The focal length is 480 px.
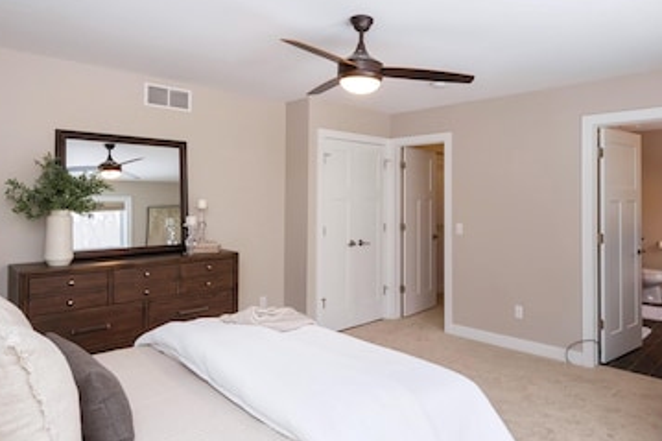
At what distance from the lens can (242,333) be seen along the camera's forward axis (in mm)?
2368

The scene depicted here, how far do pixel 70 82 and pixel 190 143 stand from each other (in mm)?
996

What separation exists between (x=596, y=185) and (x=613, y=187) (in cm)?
23

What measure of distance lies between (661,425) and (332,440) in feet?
7.87

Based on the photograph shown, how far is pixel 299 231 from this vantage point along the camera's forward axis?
15.9 feet

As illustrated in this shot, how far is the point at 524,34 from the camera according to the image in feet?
8.97

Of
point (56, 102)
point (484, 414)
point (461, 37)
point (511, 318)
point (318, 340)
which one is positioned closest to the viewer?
point (484, 414)

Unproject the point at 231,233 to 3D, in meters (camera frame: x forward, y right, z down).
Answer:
(4.68, -0.90, 0.10)

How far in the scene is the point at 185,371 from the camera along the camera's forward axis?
7.50 feet

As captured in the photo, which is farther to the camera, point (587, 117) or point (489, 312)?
point (489, 312)

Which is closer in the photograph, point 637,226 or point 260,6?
point 260,6

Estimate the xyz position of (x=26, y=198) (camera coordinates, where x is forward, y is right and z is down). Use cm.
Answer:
(357, -206, -17)

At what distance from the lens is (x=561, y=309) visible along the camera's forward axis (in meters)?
3.99

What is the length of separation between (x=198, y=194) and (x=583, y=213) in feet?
11.0

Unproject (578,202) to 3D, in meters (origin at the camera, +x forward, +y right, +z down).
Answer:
(3.83, 2.09, -0.16)

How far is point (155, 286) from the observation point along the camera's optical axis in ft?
12.5

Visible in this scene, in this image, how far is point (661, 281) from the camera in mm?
5502

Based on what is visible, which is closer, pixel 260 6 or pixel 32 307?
pixel 260 6

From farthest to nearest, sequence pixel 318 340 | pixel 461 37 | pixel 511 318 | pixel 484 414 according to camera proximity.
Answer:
1. pixel 511 318
2. pixel 461 37
3. pixel 318 340
4. pixel 484 414

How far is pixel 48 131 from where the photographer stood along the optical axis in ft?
12.2

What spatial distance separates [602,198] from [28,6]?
4.11 metres

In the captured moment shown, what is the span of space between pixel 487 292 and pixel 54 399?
3886 millimetres

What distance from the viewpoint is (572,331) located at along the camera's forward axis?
154 inches
